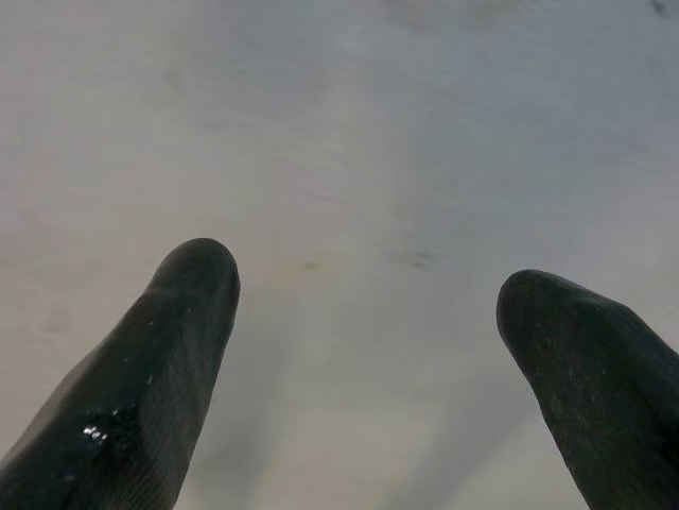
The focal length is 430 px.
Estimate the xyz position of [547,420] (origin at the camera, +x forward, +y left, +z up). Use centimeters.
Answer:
(8.6, -4.1, -3.3)

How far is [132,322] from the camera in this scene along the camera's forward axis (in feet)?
0.22

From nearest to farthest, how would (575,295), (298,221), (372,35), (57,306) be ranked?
(575,295), (372,35), (298,221), (57,306)

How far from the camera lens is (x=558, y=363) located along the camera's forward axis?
80 millimetres

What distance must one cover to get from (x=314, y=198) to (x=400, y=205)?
0.06 m

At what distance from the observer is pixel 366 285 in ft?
1.16

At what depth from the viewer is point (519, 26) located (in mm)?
235

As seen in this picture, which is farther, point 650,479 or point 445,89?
point 445,89

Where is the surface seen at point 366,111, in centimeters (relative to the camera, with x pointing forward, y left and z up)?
(26.3, -1.4, 8.8)

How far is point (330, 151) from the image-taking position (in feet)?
0.92

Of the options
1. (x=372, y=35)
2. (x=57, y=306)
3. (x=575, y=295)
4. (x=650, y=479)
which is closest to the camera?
(x=650, y=479)

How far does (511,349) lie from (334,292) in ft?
0.86

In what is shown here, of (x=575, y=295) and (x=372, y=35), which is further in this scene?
(x=372, y=35)

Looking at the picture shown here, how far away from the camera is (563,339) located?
7.9 centimetres

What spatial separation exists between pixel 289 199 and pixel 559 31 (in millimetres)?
190

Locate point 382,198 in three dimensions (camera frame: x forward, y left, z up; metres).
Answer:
(0.302, -0.028, 0.040)

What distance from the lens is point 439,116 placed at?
266 mm

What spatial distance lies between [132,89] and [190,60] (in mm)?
42

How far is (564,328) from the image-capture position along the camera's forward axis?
0.08 metres

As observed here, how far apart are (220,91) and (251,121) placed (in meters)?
0.03

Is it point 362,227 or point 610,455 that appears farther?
point 362,227

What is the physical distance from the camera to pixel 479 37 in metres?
0.24

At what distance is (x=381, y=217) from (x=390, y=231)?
1.4 centimetres
